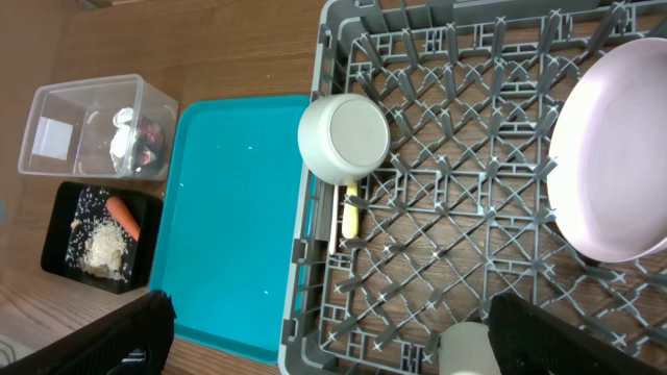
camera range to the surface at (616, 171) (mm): 298
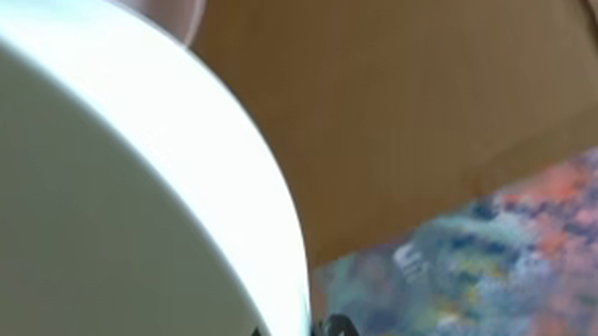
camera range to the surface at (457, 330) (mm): 901
